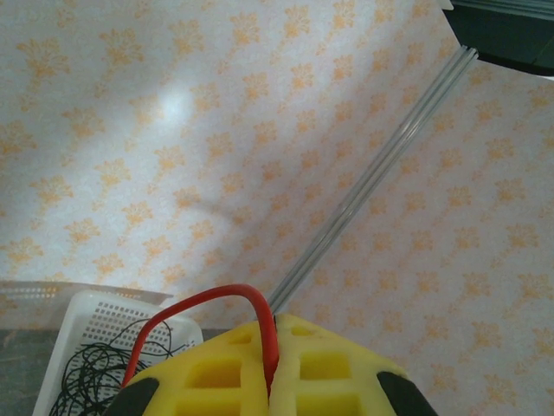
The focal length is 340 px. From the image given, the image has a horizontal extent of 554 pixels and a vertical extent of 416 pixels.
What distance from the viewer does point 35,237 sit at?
55.5cm

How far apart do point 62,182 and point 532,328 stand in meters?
0.831

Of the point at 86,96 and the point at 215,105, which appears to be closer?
the point at 86,96

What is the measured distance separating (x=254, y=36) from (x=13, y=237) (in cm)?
50.2

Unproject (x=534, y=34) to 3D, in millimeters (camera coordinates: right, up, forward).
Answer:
(2217, 1477, 2864)

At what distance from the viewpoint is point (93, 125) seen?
19.84 inches

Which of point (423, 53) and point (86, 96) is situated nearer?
point (86, 96)

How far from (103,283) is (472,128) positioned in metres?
0.849

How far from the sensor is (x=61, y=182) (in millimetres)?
528

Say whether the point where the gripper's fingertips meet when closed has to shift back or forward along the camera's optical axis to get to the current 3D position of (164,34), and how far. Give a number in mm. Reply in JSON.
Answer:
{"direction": "forward", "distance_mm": 388}

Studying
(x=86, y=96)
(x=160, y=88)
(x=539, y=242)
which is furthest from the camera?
(x=539, y=242)

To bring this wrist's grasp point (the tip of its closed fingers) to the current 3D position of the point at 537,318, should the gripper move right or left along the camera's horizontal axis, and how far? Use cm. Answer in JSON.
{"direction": "right", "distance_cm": 46.7}

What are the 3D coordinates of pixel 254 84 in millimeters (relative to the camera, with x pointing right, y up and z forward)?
(-33, 217, 593)

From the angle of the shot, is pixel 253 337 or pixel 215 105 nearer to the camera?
pixel 253 337

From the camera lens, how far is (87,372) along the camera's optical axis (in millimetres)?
603

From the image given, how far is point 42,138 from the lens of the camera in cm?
48.0

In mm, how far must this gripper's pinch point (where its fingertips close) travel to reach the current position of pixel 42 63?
502

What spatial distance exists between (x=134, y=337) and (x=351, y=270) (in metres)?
0.524

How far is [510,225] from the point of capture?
65.8cm

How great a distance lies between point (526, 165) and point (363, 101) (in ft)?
1.130

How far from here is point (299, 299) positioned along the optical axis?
95.4cm

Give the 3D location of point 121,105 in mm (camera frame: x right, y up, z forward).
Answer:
(-227, 155, 507)

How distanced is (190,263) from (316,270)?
0.356 meters

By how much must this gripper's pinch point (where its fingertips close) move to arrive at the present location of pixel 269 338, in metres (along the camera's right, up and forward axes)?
(-0.002, 0.006, -0.018)

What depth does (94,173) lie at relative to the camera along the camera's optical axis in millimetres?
546

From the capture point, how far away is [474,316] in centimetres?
66.1

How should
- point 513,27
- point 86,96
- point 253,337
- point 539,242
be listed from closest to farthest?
point 253,337 → point 86,96 → point 539,242 → point 513,27
